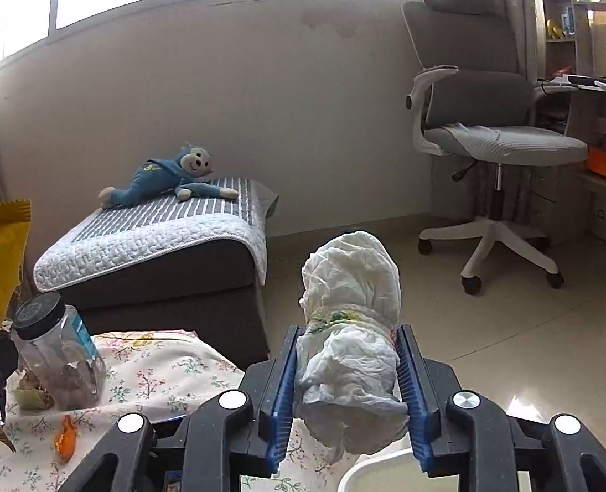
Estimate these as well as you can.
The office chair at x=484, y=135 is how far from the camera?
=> Maybe 784 mm.
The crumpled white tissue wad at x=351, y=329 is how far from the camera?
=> Maybe 95 mm.
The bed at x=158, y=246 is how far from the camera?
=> Maybe 640 mm.
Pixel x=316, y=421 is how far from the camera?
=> Maybe 90 mm.
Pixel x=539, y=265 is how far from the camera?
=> Maybe 939 mm.
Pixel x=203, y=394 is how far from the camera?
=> Maybe 424 mm.
